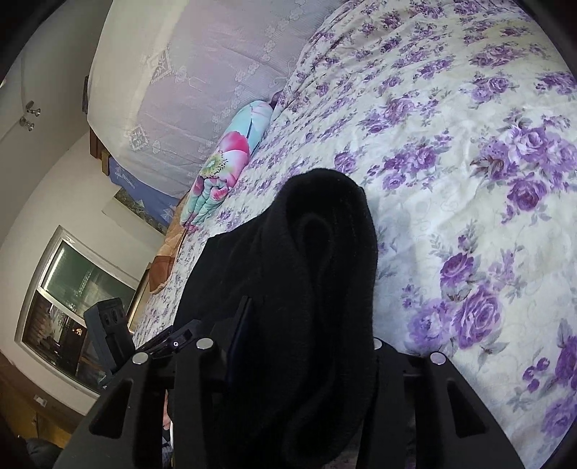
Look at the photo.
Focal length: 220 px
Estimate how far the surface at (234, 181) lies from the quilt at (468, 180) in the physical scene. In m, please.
0.564 metres
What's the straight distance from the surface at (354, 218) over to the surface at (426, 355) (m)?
0.078 metres
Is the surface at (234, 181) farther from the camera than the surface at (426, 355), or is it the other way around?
the surface at (234, 181)
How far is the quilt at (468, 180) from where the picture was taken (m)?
0.083 metres
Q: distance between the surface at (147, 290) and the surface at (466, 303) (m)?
1.849 metres
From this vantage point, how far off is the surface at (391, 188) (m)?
0.130 metres
